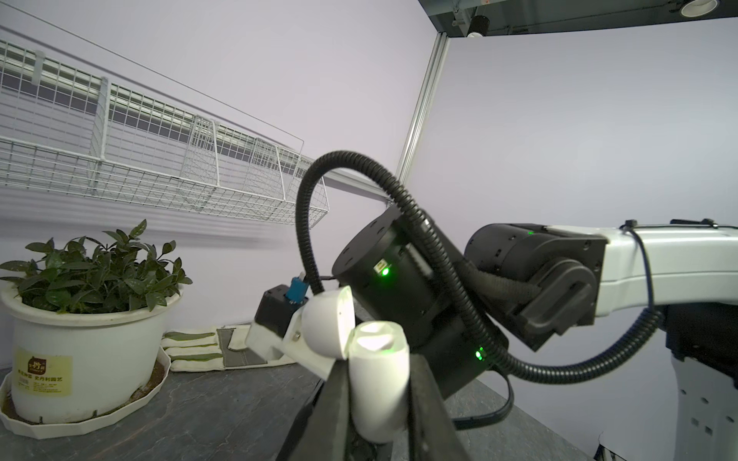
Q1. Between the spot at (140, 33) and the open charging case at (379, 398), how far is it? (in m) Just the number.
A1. 0.545

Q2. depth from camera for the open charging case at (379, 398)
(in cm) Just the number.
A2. 7.7

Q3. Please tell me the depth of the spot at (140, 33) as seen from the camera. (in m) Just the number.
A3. 0.372

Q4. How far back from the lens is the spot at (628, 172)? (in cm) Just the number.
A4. 61.4

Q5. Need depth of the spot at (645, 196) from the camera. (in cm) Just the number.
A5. 59.3

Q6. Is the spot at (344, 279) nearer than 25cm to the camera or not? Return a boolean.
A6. true

